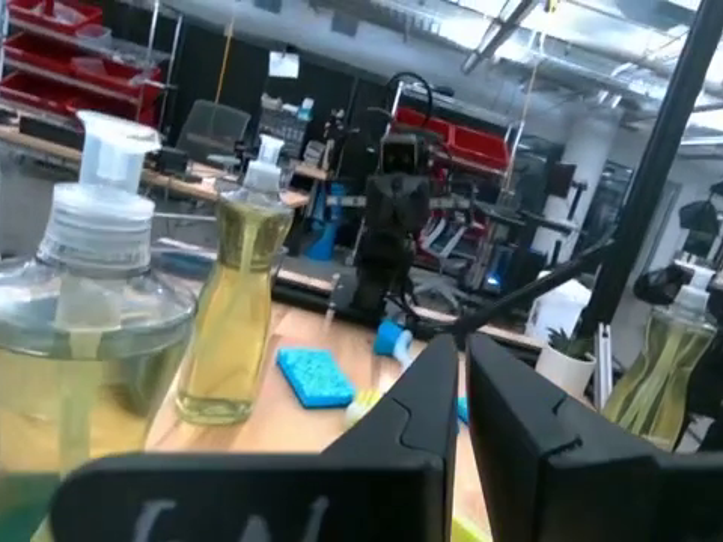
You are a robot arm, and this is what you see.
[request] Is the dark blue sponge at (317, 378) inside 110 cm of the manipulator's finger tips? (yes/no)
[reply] yes
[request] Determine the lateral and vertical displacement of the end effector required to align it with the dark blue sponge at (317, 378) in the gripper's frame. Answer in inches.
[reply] left: 5 in, down: 9 in
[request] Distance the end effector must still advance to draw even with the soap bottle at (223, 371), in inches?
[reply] around 10 in
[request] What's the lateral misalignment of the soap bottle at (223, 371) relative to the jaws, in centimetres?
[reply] left: 18 cm
